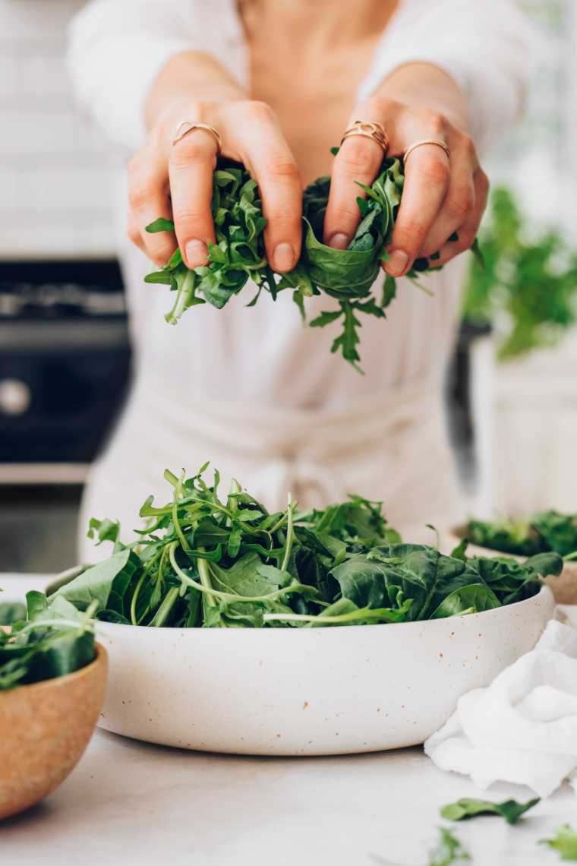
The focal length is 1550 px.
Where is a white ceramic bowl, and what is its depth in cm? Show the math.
Location: (309, 681)
Edges: (105, 701), (537, 639)
Size in pixels = √((537 − 105)² + (701 − 639)²) = 436 px
Actual size ≈ 24.5 cm
Depth = focal length × actual size ÷ size in pixels = 1550 × 24.5 ÷ 436 = 87.1 cm
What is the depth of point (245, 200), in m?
0.99
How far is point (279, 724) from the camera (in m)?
0.86
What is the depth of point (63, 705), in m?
0.79
